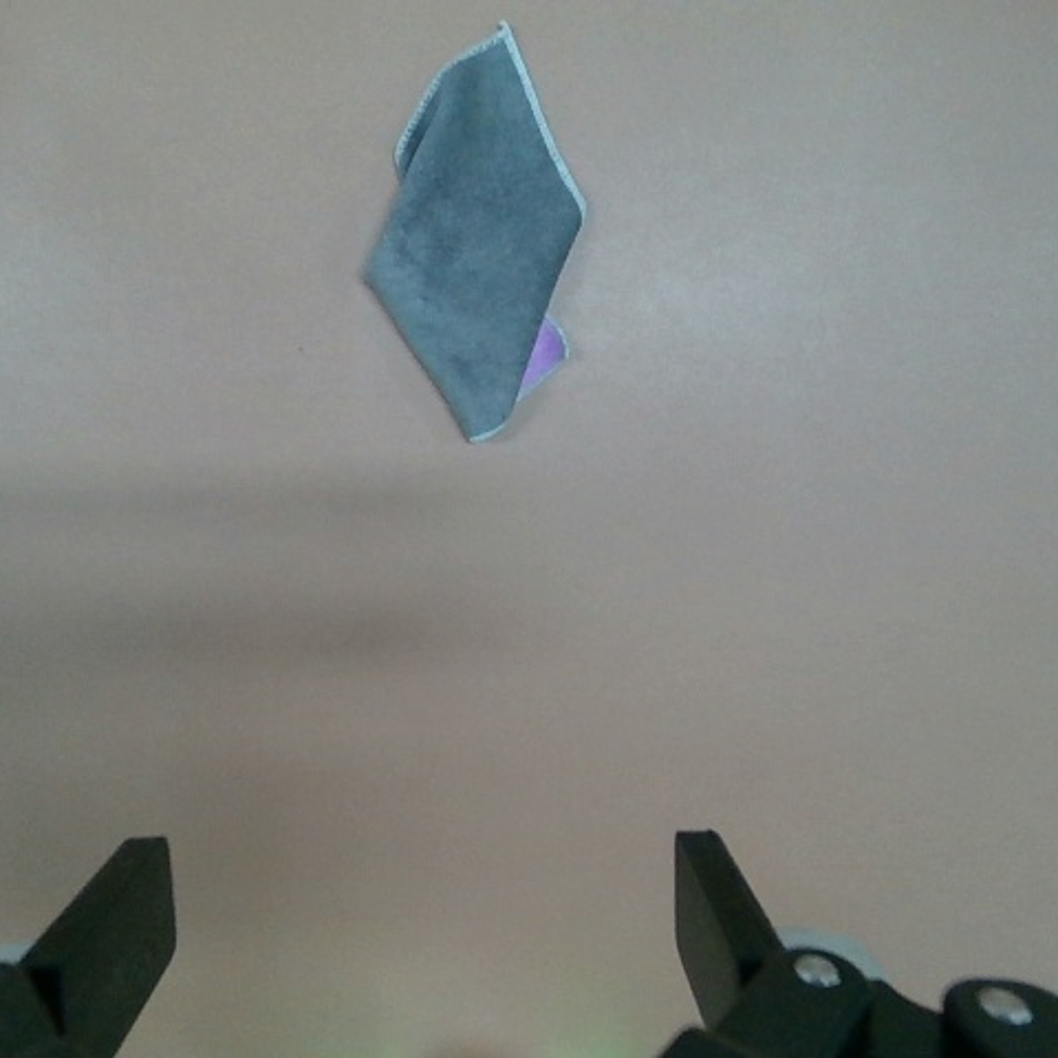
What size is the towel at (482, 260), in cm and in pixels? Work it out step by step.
Actual span ≈ 20.1 cm
Opposite edges: (417, 106), (536, 386)
Span in the image = √((536 - 417)² + (386 - 106)²) = 304 px
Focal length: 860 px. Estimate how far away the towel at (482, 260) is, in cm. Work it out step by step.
Distance from the camera = focal length × actual span / span in the image = 860 × 20.1 / 304 = 56.9 cm
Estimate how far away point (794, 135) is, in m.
0.560
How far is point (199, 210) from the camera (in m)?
0.581
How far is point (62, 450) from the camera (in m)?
0.612
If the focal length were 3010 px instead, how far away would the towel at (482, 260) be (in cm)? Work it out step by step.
Distance from the camera = focal length × actual span / span in the image = 3010 × 20.1 / 304 = 199.0 cm
